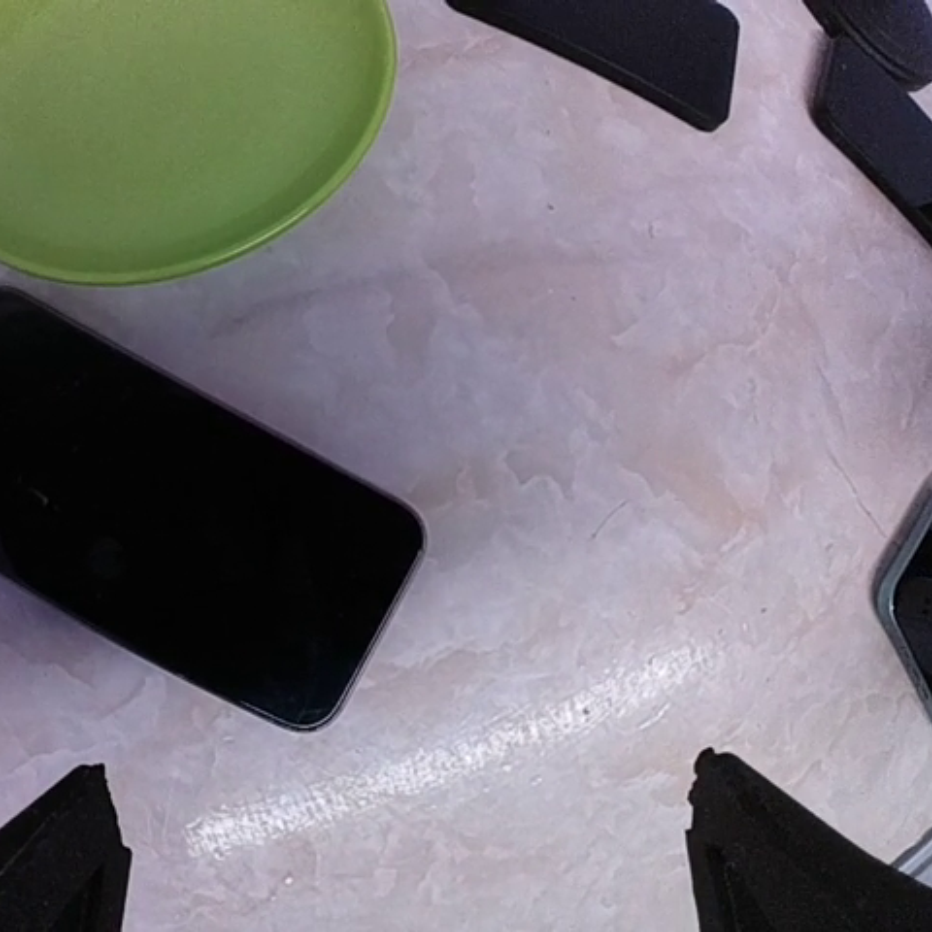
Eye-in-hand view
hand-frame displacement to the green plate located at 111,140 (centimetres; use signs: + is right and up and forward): [-8.6, 9.7, 14.1]
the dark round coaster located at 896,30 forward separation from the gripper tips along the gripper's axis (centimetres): 24.6
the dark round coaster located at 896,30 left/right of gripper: right
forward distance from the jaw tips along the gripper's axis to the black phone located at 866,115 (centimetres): 21.3
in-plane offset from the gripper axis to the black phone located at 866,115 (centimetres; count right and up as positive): [21.3, 12.9]
